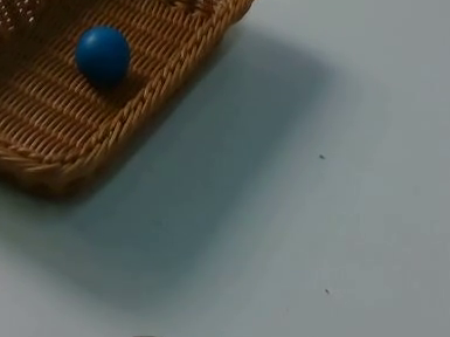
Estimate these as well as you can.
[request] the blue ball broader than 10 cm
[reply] No.
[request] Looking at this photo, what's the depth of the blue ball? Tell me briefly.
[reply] 54.1 cm, roughly.
